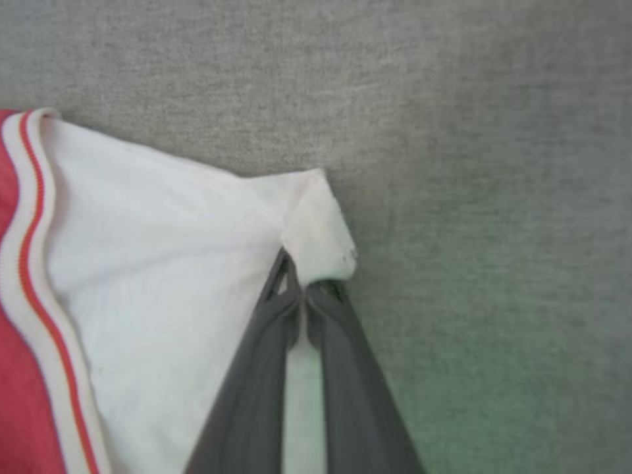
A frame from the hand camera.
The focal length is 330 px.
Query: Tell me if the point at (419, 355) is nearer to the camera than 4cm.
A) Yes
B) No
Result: B
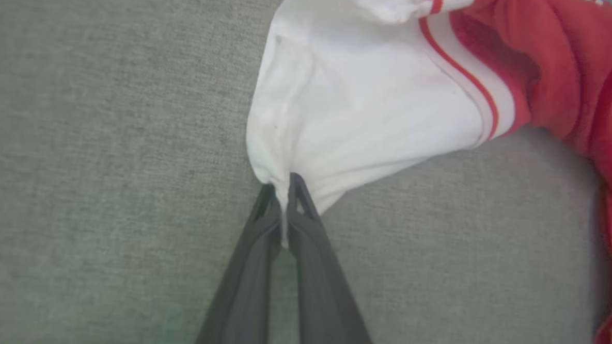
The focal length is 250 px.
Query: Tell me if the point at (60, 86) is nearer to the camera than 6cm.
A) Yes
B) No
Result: B
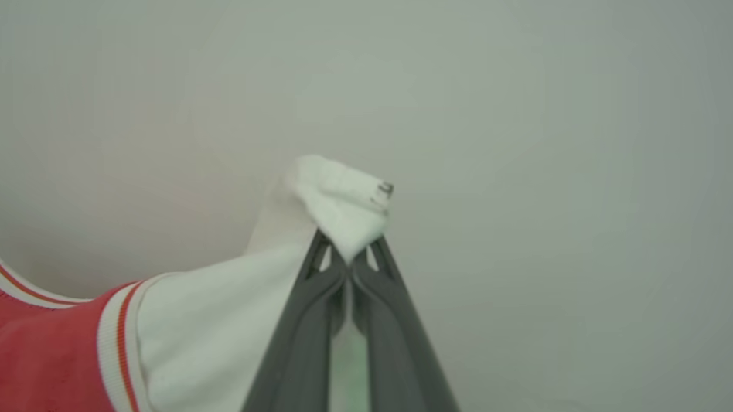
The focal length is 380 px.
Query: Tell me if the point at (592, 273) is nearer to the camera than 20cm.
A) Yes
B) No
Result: B
